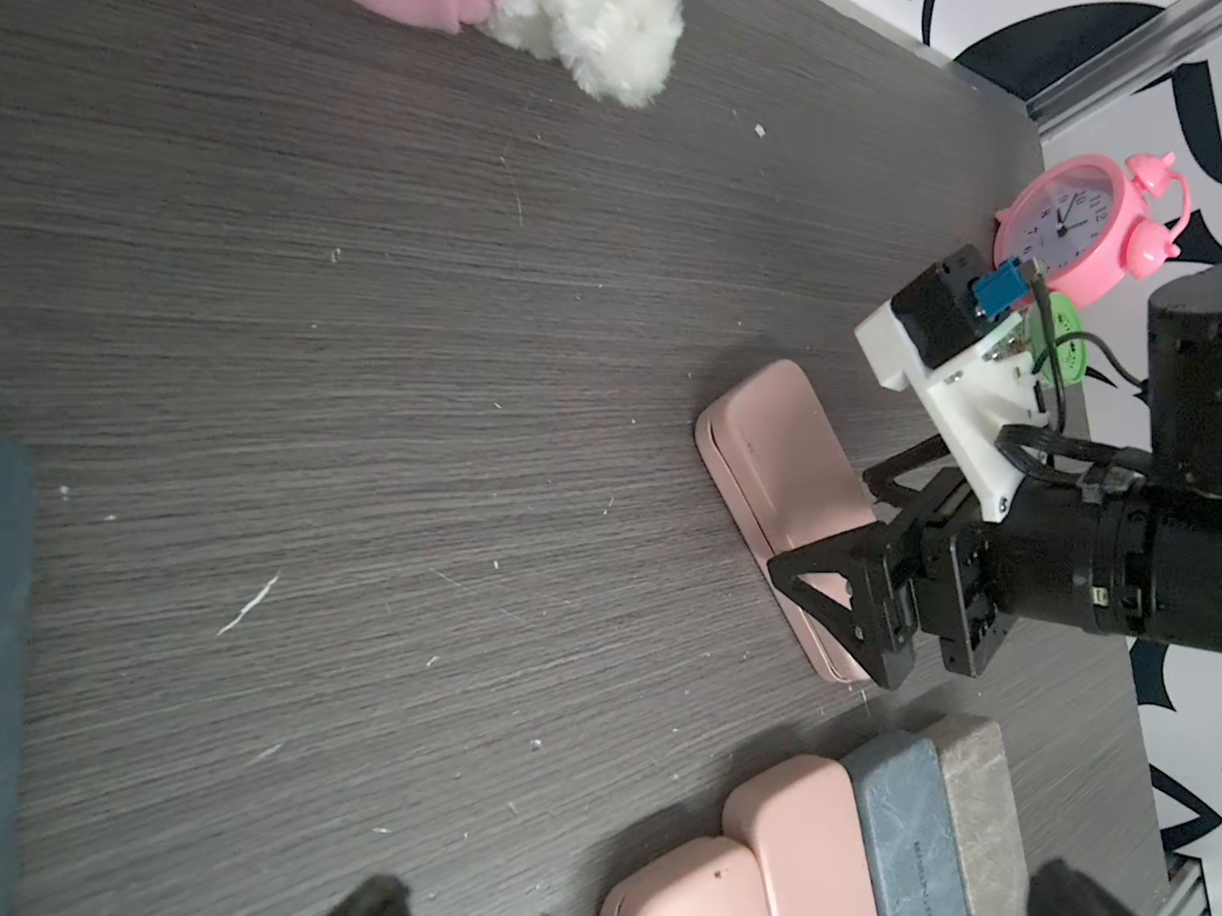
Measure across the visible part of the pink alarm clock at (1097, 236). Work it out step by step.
Actual size ~ 10.8 cm
Edge pixels: (1062, 162), (1119, 280)
Size in the image = sqrt((1119 - 1062)**2 + (280 - 162)**2) = 131 px
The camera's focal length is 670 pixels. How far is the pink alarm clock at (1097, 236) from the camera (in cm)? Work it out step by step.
Distance from the camera = focal length * actual size / size in the image = 670 * 10.8 / 131 = 55.2 cm
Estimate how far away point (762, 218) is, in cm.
40.0
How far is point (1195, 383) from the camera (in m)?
0.187
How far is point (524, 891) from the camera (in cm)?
26.5
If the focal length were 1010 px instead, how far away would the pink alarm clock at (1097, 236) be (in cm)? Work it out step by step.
Distance from the camera = focal length * actual size / size in the image = 1010 * 10.8 / 131 = 83.3 cm
